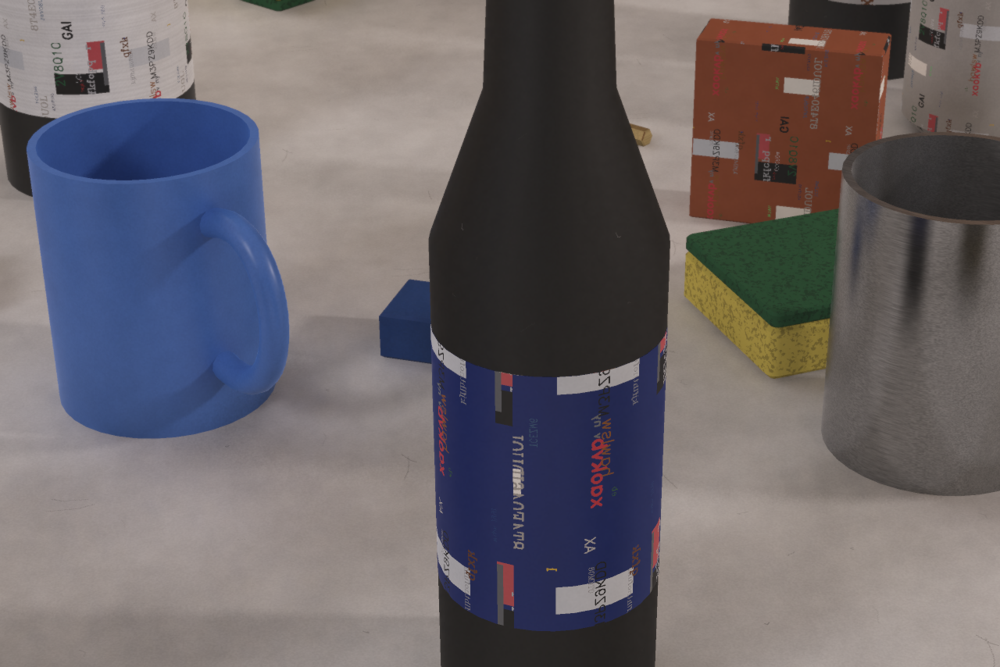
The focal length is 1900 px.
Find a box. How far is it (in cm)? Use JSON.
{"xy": [780, 116], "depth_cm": 78.4}
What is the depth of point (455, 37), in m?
1.029
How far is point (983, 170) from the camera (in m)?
0.640
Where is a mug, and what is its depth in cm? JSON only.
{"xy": [158, 266], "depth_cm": 62.6}
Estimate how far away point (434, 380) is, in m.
0.482
